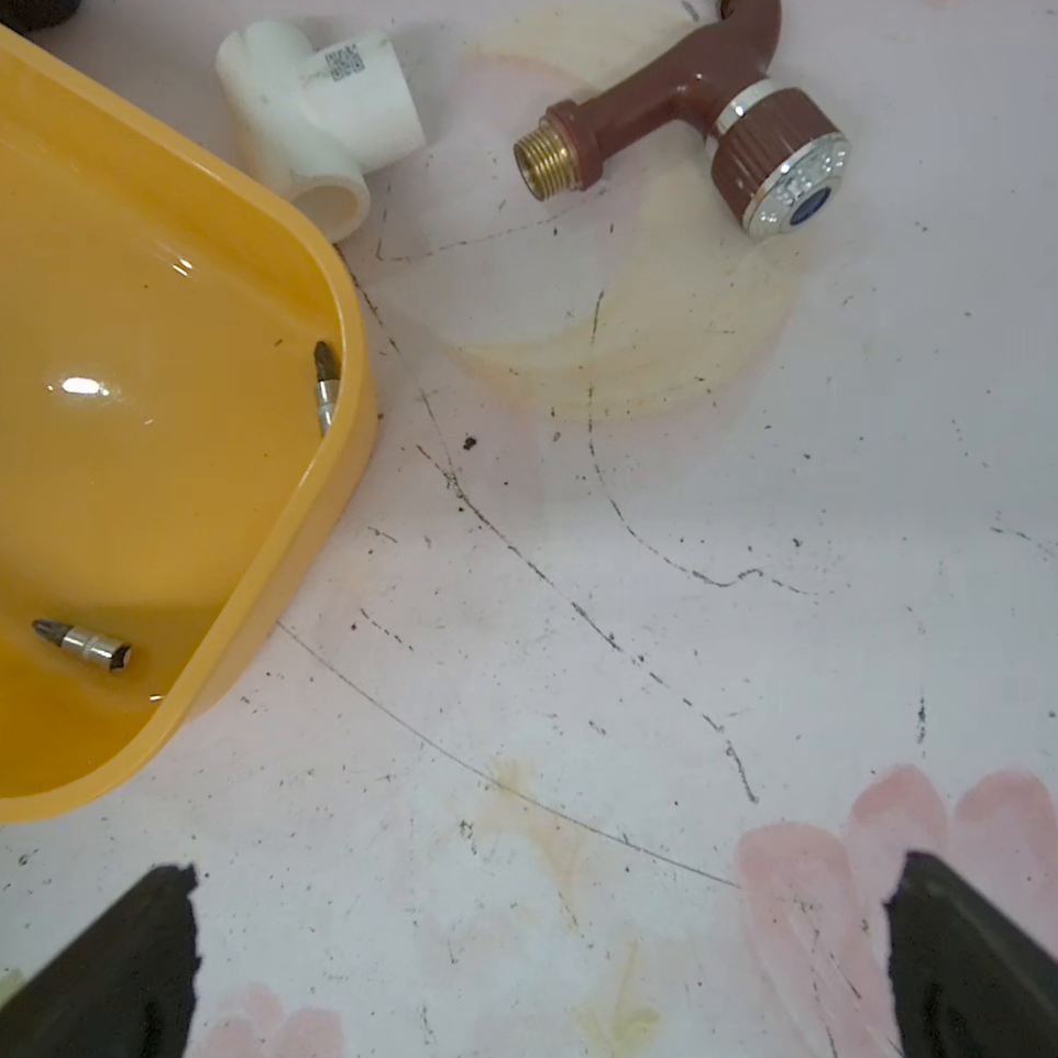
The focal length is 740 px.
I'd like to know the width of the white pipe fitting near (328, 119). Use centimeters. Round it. roughly 6 cm
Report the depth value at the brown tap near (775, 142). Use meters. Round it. 0.23 m from the camera.
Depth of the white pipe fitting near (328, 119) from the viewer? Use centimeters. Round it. It's 23 cm away.
